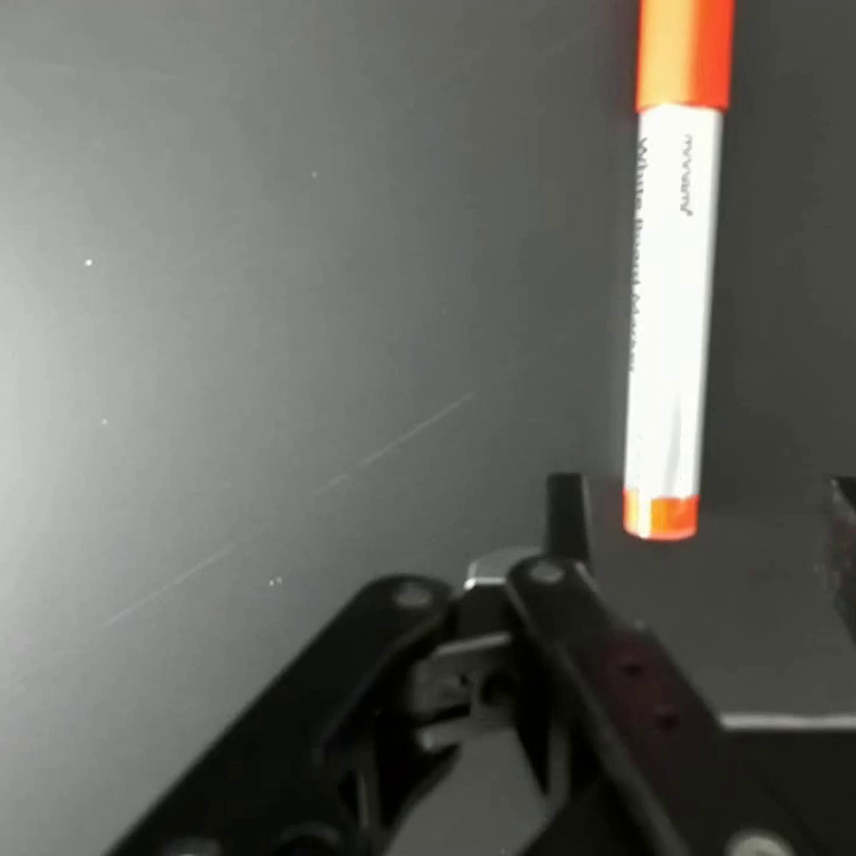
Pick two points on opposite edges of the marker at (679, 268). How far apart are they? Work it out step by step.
True size ≈ 1.7 cm
Endpoints: (632, 266), (712, 271)
Size in the image = sqrt((712 - 632)^2 + (271 - 266)^2) = 80 px
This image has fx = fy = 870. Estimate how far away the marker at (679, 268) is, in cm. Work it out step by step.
Depth = focal length * true size / size in the image = 870 * 1.7 / 80 = 18.5 cm
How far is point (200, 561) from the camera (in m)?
0.21
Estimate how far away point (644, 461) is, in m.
0.20
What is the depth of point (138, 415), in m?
0.20
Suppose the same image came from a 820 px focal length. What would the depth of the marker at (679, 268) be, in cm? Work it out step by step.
Depth = focal length * true size / size in the image = 820 * 1.7 / 80 = 17.4 cm
